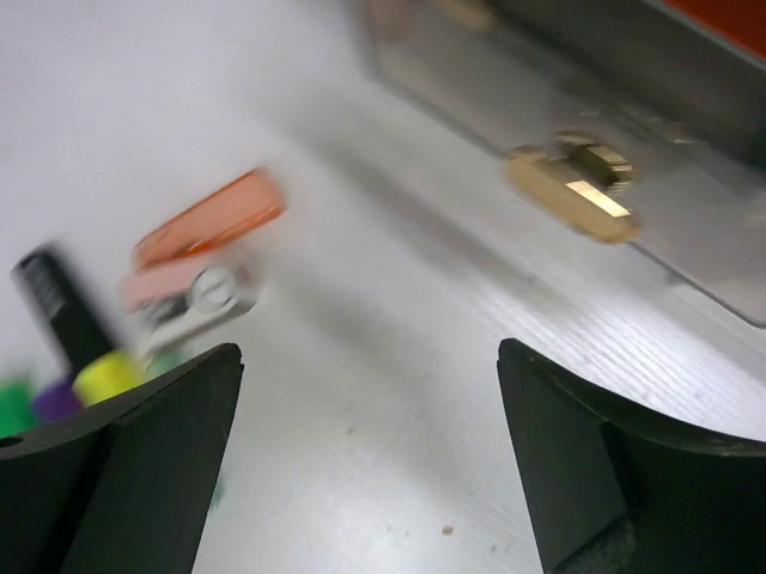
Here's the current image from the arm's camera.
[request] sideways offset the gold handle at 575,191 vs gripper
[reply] Laterally, the gold handle at 575,191 lies away from the gripper tips by 5.5cm right.
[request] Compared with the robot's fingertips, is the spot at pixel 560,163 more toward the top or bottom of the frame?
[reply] The spot at pixel 560,163 is nearer the top of the frame than the robot's fingertips.
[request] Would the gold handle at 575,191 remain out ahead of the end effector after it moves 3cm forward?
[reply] No.
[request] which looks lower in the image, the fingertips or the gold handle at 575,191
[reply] The fingertips are lower in the image.
